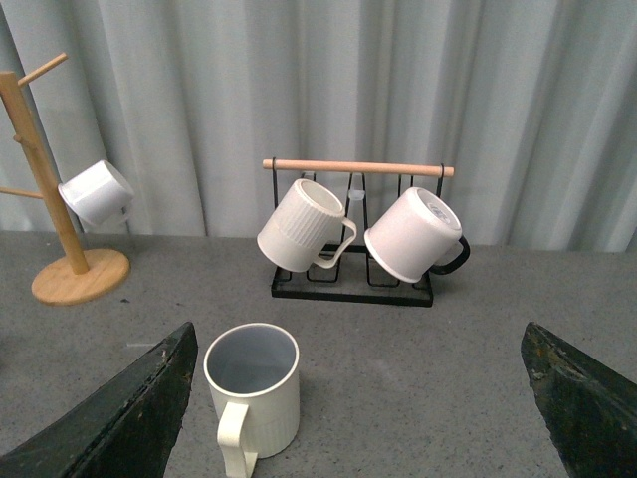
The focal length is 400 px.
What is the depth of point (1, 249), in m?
0.68
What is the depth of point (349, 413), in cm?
40.0
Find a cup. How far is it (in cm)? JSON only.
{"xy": [251, 362], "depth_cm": 40.1}
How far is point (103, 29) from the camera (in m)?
0.55
